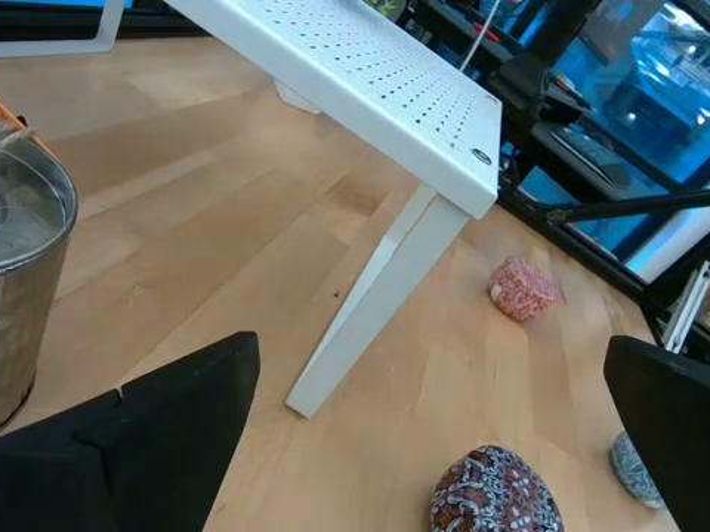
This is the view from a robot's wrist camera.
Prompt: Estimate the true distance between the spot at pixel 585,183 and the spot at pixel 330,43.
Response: Approx. 1.020 metres

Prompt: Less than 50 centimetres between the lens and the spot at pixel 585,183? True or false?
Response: False

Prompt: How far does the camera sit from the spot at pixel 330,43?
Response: Approx. 0.204 metres

